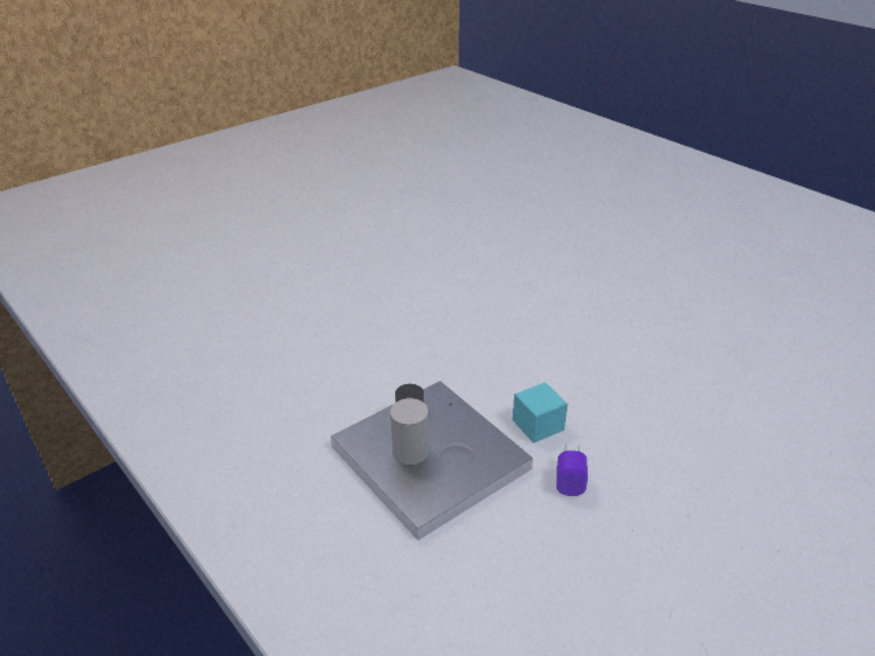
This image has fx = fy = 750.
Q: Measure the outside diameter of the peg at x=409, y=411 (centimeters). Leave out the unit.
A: 3.5
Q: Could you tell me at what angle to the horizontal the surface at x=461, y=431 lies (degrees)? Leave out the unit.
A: 0
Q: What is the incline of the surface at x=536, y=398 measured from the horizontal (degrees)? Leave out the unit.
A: 0
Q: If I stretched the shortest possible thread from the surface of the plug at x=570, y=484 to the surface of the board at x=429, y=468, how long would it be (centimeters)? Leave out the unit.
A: 2.3
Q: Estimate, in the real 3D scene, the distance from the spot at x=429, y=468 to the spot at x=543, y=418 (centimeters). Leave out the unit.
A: 12.4
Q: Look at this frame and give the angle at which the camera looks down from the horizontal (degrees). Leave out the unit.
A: 36
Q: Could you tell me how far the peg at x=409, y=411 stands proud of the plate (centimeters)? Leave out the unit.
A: 5.3
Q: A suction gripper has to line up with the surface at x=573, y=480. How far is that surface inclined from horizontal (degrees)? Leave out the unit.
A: 89
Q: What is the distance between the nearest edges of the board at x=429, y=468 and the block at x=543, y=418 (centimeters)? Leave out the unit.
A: 2.4
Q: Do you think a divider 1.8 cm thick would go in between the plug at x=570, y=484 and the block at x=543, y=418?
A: yes
